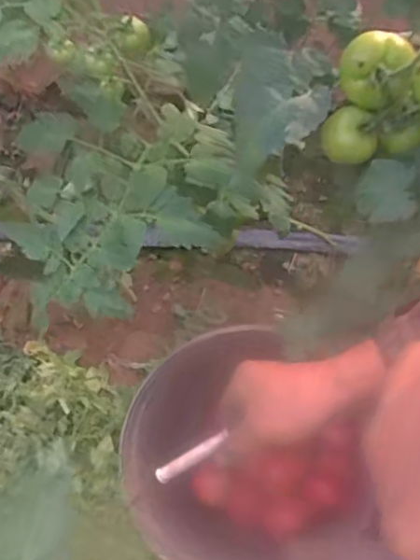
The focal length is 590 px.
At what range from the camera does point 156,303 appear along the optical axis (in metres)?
1.619

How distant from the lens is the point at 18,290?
1.634 metres

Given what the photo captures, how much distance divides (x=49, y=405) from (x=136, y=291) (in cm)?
38.5

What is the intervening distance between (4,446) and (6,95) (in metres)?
0.917

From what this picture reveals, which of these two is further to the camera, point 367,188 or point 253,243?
point 253,243

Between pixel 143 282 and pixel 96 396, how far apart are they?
336 mm

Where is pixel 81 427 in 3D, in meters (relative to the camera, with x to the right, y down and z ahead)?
(-0.302, 0.347, 1.385)

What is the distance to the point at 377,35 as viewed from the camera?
508 millimetres

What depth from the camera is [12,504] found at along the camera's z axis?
135.0cm

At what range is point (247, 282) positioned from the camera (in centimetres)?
162.3

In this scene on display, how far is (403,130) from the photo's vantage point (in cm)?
54.0

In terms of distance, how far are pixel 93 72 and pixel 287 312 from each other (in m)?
1.102

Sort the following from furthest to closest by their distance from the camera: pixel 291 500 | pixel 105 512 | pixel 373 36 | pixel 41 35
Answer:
1. pixel 105 512
2. pixel 291 500
3. pixel 41 35
4. pixel 373 36

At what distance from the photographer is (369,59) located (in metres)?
0.502

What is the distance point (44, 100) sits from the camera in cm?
70.9

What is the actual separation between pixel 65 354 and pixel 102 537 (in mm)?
464

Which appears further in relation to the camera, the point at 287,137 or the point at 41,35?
the point at 41,35

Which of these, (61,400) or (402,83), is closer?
(402,83)

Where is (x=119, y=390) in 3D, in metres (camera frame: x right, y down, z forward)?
(-0.222, 0.274, 1.456)

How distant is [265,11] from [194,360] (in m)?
0.381

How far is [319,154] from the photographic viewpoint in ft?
1.807

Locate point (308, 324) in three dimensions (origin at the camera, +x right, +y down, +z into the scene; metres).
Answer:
(0.271, 0.123, 1.617)

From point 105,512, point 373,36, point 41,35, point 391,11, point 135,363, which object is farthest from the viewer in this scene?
point 135,363
